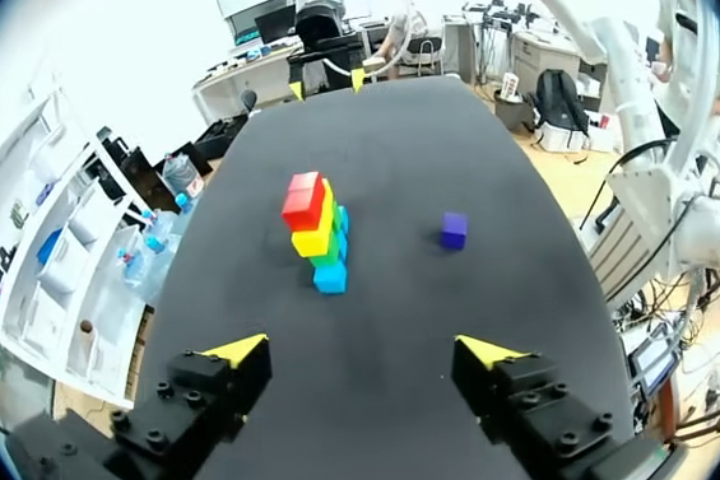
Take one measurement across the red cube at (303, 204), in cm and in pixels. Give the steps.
Real size ~ 4.1 cm
Opposite edges: (303, 189), (303, 229)
Apparent size = 229 - 189 = 40 px
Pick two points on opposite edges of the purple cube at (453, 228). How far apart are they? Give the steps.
Real size ~ 4.5 cm
Opposite edges: (451, 249), (456, 213)
Apparent size = sqrt((456 - 451)**2 + (249 - 213)**2) = 36 px
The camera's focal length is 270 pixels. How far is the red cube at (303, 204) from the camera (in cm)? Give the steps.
Depth = focal length * real size / apparent size = 270 * 4.1 / 40 = 27.7 cm
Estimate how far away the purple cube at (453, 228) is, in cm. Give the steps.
Depth = focal length * real size / apparent size = 270 * 4.5 / 36 = 33.8 cm
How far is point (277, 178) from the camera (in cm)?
50.1
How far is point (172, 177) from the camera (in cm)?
166.9
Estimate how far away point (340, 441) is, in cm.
21.5
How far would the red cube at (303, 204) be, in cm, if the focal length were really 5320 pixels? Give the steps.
Depth = focal length * real size / apparent size = 5320 * 4.1 / 40 = 545.3 cm
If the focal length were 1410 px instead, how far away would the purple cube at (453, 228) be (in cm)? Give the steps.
Depth = focal length * real size / apparent size = 1410 * 4.5 / 36 = 176.2 cm
